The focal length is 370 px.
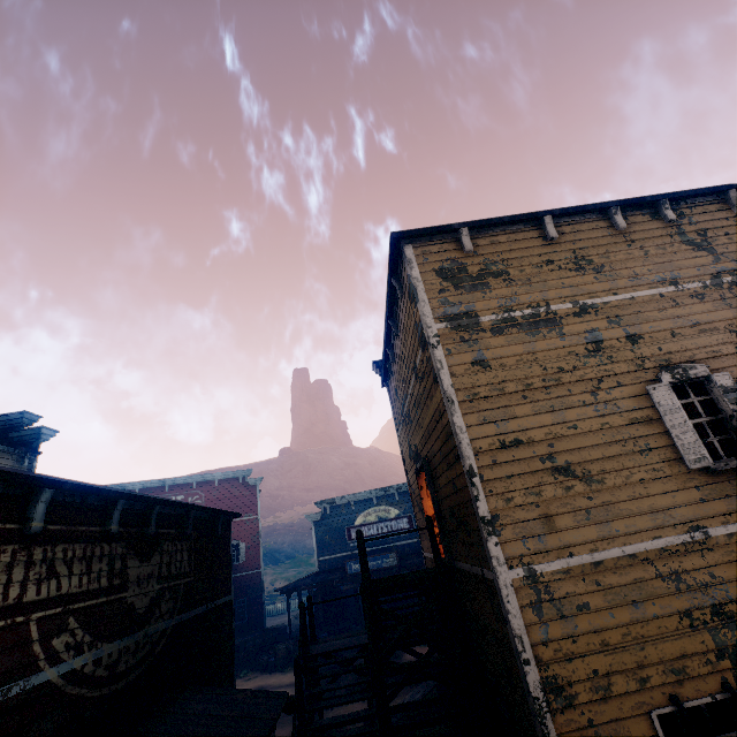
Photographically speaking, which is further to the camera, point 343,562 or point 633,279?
point 343,562

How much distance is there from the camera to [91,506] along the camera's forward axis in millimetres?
5512

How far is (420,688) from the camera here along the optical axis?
43.5ft

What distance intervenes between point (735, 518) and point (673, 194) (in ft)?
20.9

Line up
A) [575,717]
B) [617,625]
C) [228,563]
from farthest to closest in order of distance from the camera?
[228,563], [617,625], [575,717]

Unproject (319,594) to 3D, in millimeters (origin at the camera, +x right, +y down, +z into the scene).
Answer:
(-3212, 14853, 24188)

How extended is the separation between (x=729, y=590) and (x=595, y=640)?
6.60 feet

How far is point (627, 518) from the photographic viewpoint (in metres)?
5.34

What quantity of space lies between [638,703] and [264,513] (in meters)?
80.5

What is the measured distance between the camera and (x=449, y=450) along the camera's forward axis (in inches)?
256

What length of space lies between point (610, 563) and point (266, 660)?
918 inches

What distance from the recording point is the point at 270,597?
148 ft

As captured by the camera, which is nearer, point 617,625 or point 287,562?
point 617,625

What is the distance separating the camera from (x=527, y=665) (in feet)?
15.1

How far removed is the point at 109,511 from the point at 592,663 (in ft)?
23.5

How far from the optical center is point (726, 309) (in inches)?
268

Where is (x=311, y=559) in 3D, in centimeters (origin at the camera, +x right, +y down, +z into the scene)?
(-891, 2980, 5762)

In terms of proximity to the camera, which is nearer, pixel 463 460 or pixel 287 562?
pixel 463 460

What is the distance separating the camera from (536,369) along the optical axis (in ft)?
20.7

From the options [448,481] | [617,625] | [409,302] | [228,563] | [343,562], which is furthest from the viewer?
[343,562]

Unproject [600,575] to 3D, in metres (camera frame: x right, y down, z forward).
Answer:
(3.18, 2.83, 5.04)

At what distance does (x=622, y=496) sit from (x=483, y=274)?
4381 mm

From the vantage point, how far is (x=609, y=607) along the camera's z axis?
4.88 meters
